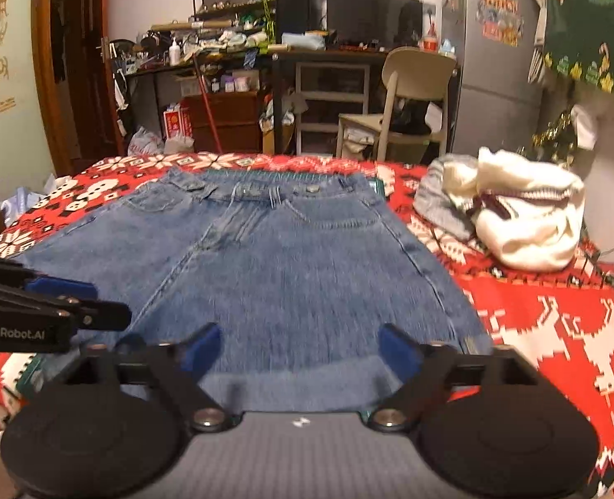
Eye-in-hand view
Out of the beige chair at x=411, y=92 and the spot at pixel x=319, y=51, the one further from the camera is the spot at pixel x=319, y=51.
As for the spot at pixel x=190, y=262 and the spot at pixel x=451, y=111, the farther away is the spot at pixel x=451, y=111.
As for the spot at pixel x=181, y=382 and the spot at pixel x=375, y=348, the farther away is the spot at pixel x=375, y=348.
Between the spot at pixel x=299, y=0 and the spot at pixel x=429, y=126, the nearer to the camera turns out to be the spot at pixel x=429, y=126.
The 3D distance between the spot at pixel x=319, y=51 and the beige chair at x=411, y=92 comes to sixty-six centimetres.
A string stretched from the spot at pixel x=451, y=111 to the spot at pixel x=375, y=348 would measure one hundred fifty-five centimetres.
